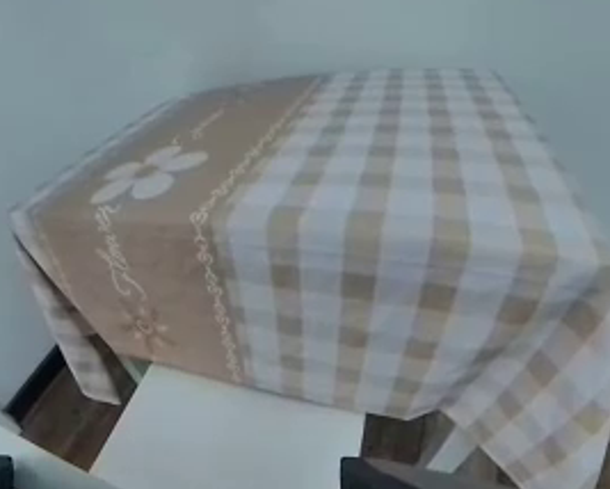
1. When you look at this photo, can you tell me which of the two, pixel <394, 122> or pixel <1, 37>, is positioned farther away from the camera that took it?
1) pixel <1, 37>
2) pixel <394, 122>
1) pixel <1, 37>
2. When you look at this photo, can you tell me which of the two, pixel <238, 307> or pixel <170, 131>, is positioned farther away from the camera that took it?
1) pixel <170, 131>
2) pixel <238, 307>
1) pixel <170, 131>
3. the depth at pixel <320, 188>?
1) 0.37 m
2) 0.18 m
1) 0.37 m
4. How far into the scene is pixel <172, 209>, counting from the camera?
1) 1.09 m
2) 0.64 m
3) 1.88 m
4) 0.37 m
4) 0.37 m
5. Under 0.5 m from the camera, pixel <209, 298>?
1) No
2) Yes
2) Yes
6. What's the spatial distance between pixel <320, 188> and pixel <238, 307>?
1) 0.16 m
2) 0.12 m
1) 0.16 m
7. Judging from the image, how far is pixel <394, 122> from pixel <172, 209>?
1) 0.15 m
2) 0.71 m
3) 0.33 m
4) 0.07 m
3) 0.33 m
